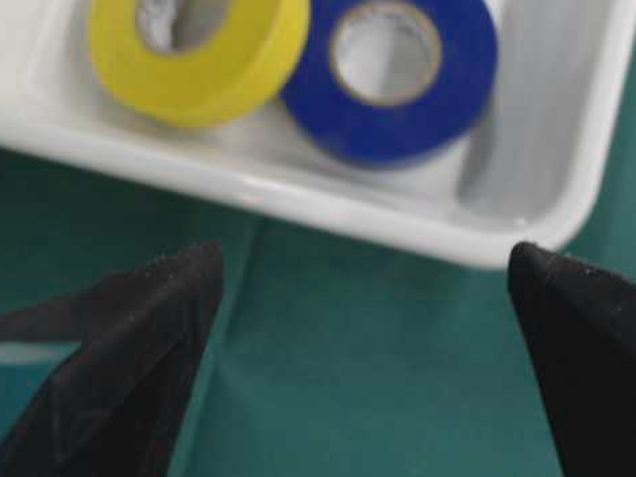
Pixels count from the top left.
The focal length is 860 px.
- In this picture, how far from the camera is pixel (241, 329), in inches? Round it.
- 12 in
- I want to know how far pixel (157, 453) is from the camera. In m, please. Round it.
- 0.13 m
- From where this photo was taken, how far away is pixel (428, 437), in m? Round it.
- 0.28 m
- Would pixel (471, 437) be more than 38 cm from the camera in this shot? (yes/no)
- No
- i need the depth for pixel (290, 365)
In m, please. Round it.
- 0.29 m
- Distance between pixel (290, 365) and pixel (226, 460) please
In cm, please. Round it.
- 4 cm
